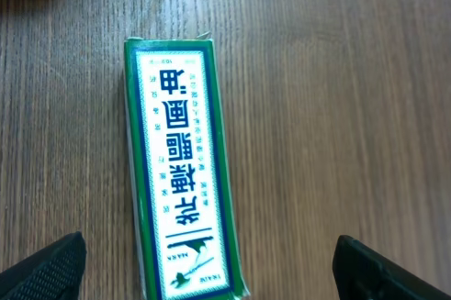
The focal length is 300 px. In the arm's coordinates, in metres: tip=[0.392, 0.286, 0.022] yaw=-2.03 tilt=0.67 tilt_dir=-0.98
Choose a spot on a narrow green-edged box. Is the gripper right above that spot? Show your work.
Narrow green-edged box: at (185, 220)
Going straight down, the gripper lands at: (200, 244)
Offset right in the image ≈ -0.005 m
Offset up in the image ≈ 0.009 m
Image right, in the arm's axes = (cos(yaw), sin(yaw)) = (cos(-2.03), sin(-2.03)) = (-0.443, -0.896)
Image up, in the arm's axes = (-sin(yaw), cos(yaw)) = (0.896, -0.443)
Move = offset right · image right + offset up · image up = -0.005 · (-0.443, -0.896) + 0.009 · (0.896, -0.443) = (0.010, 0.000) m
New position = tip + move = (0.392, 0.286) + (0.010, 0.000) = (0.402, 0.286) m
Length of the move = √(0.010² + 0.000²) = 0.010 m
Lined up (within 0.02 m)? 0.010 < 0.02, so yes
